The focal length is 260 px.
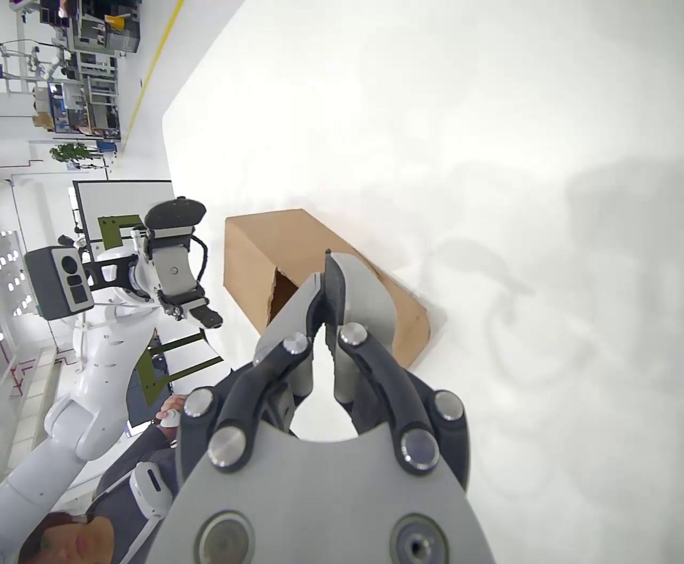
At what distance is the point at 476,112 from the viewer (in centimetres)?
13.6

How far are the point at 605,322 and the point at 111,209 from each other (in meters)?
1.95

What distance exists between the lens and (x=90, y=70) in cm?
349.1

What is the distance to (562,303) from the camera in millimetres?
125

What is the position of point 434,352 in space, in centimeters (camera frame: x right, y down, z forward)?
(7.3, 6.4, 19.0)

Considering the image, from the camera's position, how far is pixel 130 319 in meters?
0.37

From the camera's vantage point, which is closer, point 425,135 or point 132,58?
point 425,135

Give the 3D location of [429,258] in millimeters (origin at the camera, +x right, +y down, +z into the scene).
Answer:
(64, -6, 178)

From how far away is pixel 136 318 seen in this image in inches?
14.66

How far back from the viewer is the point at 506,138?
0.423ft

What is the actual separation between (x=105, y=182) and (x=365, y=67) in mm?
1827

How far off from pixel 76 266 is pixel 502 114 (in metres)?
0.37

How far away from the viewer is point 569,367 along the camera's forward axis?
0.418 ft

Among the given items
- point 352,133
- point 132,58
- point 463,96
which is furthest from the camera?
point 132,58

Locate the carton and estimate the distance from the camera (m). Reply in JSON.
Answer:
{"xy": [266, 252], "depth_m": 0.194}

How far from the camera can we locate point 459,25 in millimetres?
131

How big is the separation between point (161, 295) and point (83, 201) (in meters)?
1.66

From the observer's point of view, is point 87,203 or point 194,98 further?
point 87,203
